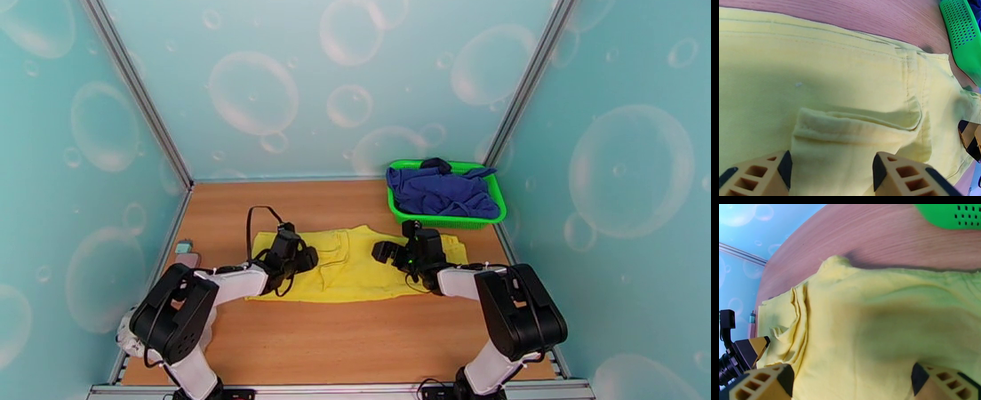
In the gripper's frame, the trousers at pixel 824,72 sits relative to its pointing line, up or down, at 1.2 in up.
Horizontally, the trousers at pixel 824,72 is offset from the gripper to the left.
